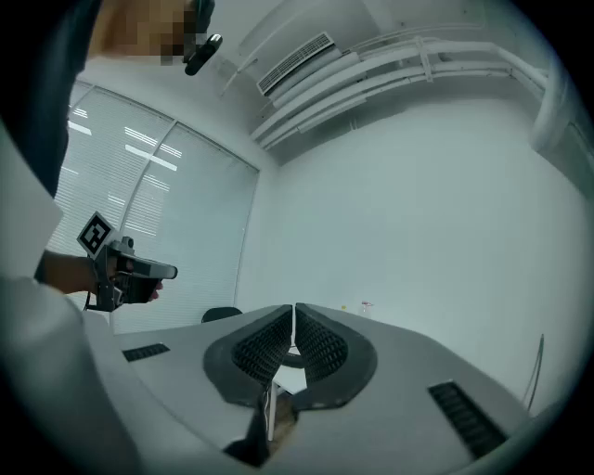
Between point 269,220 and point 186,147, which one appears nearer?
point 186,147

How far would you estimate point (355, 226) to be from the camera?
99.7cm

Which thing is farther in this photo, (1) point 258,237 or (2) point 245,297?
(1) point 258,237

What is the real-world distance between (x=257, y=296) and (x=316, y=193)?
49.32 inches

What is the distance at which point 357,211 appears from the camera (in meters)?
1.013

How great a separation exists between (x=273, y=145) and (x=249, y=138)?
0.324 meters

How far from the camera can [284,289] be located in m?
1.264

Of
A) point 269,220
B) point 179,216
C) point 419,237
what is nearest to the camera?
point 419,237

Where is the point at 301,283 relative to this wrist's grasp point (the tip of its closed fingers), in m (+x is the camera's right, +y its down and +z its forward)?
(0.041, 0.359, 1.063)

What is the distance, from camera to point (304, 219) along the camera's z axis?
133.8 cm

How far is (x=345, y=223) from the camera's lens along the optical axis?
1.056 m

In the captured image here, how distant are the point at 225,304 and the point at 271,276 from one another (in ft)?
1.774

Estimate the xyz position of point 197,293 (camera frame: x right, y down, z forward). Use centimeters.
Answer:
(-87.1, 50.7, 102.0)

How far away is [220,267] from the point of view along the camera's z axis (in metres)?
1.212

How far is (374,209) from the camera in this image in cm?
93.4

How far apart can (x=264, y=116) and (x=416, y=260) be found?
2498 mm

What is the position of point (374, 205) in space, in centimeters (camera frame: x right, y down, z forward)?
(56.4, -22.0, 93.8)

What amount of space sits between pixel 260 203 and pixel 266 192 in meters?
0.190

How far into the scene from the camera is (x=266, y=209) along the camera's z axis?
1662 mm

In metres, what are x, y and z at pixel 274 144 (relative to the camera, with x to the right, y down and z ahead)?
(-0.299, -1.188, 1.625)

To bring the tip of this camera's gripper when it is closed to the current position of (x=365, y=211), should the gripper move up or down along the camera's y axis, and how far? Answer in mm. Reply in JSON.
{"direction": "up", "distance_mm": 228}

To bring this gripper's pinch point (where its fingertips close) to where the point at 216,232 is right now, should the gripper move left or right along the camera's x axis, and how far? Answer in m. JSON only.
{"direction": "left", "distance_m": 0.754}

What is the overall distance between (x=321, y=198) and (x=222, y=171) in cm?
106.3

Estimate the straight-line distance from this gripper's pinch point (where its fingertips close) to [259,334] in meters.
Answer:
0.043

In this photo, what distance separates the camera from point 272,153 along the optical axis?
71.35 inches

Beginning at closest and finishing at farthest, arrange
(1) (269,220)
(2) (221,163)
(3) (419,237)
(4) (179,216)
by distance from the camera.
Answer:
(3) (419,237) < (4) (179,216) < (2) (221,163) < (1) (269,220)

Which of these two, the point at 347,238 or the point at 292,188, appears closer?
the point at 347,238
